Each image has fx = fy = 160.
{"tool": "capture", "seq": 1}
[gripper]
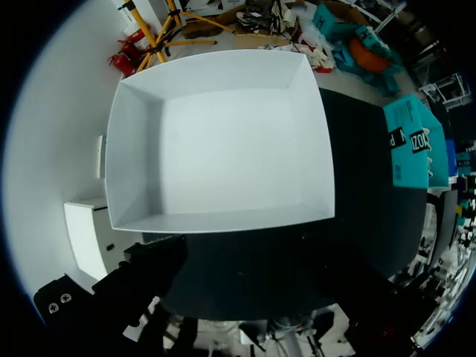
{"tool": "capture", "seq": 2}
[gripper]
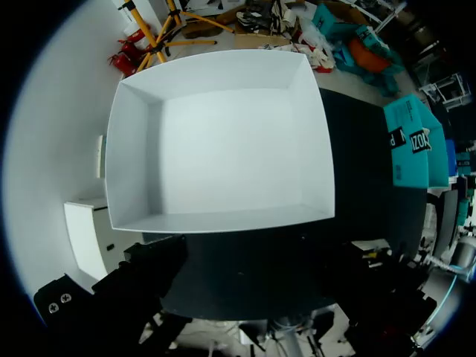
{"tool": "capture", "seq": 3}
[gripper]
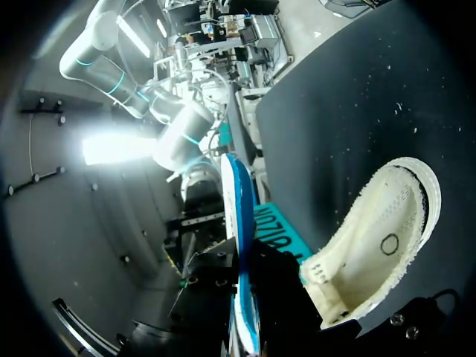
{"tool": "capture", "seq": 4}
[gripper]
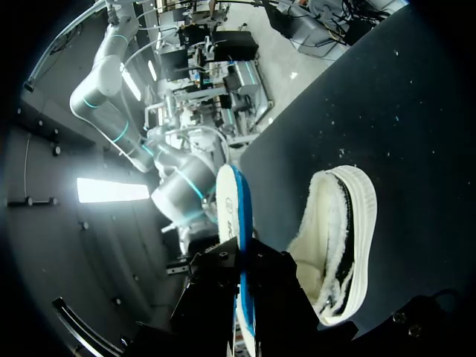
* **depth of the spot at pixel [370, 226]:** 12.8 centimeters
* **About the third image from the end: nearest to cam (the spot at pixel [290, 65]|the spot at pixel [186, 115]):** The spot at pixel [290, 65]
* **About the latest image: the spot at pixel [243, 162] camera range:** 66.1 centimeters
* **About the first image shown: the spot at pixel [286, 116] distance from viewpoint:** 34.2 centimeters
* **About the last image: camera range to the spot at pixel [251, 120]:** 223.2 centimeters
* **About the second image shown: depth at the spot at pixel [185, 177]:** 34.3 centimeters
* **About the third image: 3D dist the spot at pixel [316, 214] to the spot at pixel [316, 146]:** 13.6 centimeters
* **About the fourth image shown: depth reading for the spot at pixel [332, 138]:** 17.5 centimeters
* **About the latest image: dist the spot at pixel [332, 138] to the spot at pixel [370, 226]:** 12.0 centimeters
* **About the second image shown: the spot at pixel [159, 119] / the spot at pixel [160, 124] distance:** 1.2 centimeters
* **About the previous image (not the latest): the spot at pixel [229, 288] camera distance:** 6.4 centimeters
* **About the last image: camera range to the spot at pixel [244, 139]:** 135.2 centimeters
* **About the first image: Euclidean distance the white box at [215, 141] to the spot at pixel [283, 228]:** 25.3 centimeters
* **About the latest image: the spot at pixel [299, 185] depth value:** 28.5 centimeters
